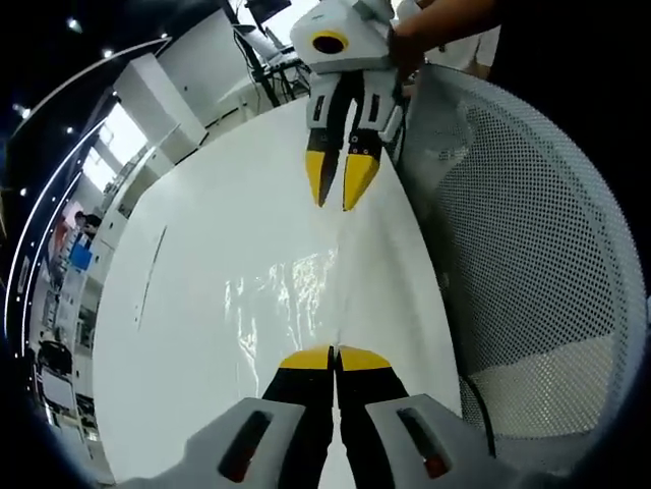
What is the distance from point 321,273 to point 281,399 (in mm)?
197

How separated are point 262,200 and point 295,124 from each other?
0.274m

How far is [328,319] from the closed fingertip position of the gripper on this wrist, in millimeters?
106

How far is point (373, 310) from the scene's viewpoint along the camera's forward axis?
21.5 cm

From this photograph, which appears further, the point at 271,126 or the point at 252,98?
the point at 252,98

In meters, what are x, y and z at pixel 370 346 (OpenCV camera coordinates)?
(0.040, 0.100, 0.197)

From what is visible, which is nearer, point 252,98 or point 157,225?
point 157,225

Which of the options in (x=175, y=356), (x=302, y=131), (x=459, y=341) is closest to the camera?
(x=459, y=341)

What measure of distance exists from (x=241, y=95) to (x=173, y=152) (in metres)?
2.730

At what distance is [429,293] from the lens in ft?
0.667

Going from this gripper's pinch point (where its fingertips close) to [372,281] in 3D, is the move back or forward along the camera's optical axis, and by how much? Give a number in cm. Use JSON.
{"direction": "forward", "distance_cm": 10.7}

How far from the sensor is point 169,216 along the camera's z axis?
51.6cm

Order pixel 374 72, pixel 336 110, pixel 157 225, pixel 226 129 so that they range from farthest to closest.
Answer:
pixel 226 129 → pixel 157 225 → pixel 336 110 → pixel 374 72

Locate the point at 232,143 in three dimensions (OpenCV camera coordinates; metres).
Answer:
(-0.327, -0.341, 0.603)

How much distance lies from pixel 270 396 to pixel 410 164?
1.029 feet

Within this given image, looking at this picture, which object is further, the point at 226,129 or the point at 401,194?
the point at 226,129

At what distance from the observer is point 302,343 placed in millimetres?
220

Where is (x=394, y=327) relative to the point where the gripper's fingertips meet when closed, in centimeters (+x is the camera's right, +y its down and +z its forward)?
(6.6, 3.1, 7.5)

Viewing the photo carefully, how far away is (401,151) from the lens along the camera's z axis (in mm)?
295

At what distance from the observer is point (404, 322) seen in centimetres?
19.9

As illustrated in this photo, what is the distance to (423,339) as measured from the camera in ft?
0.600

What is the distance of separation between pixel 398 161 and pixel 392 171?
1.06 inches

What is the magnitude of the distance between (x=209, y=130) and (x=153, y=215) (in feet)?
15.477

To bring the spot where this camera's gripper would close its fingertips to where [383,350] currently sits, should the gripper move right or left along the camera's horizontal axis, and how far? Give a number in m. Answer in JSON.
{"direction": "right", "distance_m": 0.055}

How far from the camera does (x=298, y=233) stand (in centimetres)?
30.0

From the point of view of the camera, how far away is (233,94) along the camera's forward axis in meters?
1.557

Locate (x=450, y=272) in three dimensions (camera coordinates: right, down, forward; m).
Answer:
(0.138, 0.030, 0.222)
